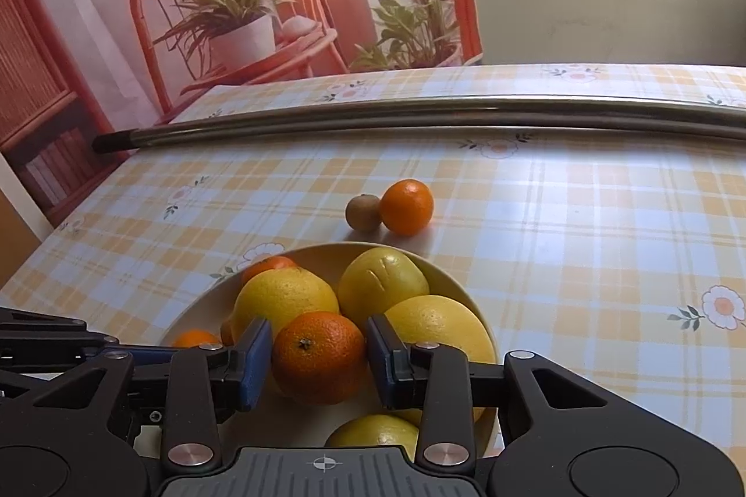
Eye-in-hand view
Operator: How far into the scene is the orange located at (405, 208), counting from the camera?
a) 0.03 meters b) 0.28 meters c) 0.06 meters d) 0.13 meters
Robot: b) 0.28 meters
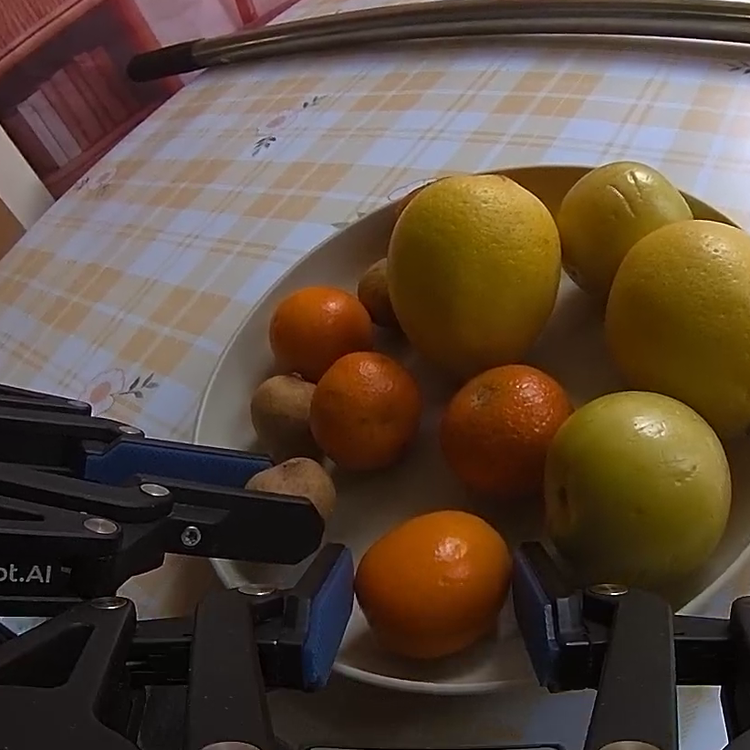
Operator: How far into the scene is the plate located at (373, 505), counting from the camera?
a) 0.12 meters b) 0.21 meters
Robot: b) 0.21 meters
